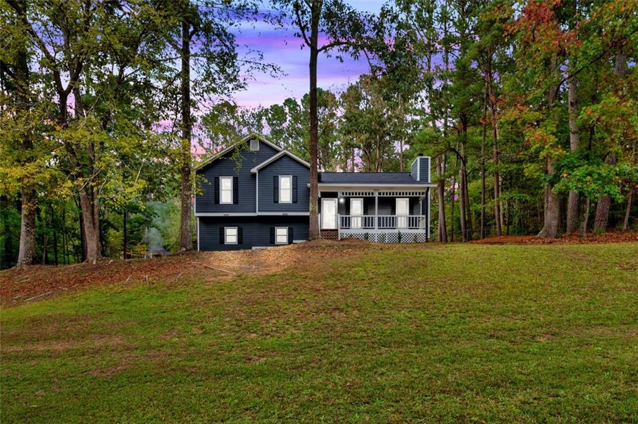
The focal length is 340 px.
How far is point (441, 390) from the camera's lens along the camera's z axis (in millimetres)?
4375

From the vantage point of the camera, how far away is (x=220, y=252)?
15.1m

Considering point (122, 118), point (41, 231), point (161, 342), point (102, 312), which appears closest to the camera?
point (161, 342)

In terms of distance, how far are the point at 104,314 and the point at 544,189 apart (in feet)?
72.8

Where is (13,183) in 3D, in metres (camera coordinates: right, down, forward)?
(-9.64, -0.88, 10.64)

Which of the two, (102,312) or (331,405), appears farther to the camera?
(102,312)

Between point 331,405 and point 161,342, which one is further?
point 161,342

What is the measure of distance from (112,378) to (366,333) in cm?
425

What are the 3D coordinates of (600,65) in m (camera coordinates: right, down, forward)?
(12.99, -6.76, 15.59)

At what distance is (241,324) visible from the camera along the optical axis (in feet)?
23.7

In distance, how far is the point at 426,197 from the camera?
21.7 metres

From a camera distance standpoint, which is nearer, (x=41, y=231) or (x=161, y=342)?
(x=161, y=342)

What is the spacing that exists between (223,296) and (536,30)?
49.9 feet

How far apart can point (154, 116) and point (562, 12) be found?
1757 centimetres

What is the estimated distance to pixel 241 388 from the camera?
468 centimetres

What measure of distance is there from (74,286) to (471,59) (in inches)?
862

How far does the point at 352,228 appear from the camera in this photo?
20.3m

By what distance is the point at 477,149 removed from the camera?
25.5 meters

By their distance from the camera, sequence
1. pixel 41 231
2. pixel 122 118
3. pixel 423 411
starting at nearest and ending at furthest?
1. pixel 423 411
2. pixel 122 118
3. pixel 41 231

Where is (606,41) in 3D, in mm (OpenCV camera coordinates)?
(10690, -6347, 12547)

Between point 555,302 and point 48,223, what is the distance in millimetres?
29335

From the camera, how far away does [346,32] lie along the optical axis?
1513 centimetres

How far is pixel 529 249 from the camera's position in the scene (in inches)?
458
